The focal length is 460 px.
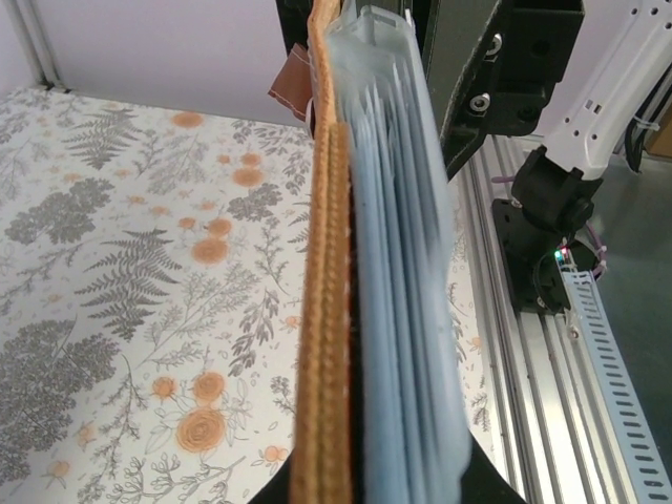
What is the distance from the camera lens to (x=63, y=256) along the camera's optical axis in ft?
1.732

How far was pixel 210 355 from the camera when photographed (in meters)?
0.455

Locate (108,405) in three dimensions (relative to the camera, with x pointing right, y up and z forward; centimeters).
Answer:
(-19.7, -13.4, 41.5)

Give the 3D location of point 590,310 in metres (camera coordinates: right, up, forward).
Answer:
(0.310, -0.071, 0.524)

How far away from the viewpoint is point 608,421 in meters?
0.428

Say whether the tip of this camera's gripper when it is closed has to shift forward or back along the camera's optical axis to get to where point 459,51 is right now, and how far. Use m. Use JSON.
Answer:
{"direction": "forward", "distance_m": 0.022}

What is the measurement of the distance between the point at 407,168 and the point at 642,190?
0.813m

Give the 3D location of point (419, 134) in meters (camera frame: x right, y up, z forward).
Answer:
(0.015, 0.021, 0.079)

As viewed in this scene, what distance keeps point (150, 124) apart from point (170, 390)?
1.479 ft

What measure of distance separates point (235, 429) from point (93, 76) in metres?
0.685

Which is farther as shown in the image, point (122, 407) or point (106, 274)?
point (106, 274)

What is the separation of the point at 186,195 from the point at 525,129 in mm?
519

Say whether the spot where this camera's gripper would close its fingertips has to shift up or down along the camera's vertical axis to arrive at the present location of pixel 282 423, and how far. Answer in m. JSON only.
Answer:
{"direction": "down", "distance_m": 0.120}

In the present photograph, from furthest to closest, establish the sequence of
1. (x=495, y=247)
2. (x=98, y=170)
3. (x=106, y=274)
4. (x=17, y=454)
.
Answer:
(x=98, y=170)
(x=495, y=247)
(x=106, y=274)
(x=17, y=454)

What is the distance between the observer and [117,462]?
0.384 meters

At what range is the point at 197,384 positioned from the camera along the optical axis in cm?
43.4

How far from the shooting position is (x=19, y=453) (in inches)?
15.17

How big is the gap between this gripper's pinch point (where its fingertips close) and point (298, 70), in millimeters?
113

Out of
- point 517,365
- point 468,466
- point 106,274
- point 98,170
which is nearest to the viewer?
point 468,466

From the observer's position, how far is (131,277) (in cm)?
51.5

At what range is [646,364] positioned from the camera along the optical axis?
0.476m

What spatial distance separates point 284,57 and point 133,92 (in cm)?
27.8

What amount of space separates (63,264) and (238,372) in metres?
0.238

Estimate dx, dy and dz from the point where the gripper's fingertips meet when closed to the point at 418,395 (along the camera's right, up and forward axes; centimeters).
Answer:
(0.0, 1.4, -3.2)

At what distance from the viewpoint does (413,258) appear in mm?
70

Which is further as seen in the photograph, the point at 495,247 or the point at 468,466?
the point at 495,247

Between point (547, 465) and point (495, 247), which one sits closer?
point (547, 465)
